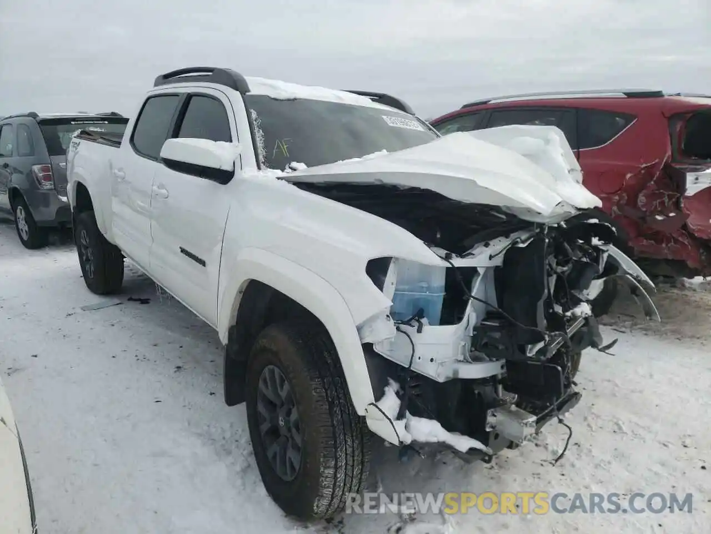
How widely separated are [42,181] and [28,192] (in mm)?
312

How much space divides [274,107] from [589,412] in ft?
8.62

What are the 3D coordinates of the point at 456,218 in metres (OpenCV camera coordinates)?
(0.42, -0.20, 2.21)

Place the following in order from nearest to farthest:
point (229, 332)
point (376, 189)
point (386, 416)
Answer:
point (386, 416) → point (376, 189) → point (229, 332)

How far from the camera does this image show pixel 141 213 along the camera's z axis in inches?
148

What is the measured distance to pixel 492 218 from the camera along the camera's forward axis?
215cm

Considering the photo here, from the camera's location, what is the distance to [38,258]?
6824mm

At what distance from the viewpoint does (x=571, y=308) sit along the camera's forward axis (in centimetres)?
235

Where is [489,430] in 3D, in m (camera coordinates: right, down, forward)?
(0.51, 0.63, 2.04)

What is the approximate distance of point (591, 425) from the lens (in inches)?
123

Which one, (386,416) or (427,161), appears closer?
(386,416)

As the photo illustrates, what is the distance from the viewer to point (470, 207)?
212cm

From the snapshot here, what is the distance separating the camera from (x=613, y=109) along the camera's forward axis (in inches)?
186

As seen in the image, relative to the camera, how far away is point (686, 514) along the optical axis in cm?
243

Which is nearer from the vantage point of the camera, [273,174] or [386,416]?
[386,416]

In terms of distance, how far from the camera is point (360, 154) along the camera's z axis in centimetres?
307

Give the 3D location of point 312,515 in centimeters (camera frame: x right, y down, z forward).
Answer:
(-18, 103, 221)

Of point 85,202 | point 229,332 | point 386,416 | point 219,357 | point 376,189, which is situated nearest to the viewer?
point 386,416

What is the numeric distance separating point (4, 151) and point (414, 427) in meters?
8.28

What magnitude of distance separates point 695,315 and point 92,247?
5496 mm

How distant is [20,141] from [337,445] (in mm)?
7373

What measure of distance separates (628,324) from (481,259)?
10.7 ft

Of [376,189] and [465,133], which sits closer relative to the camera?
[376,189]
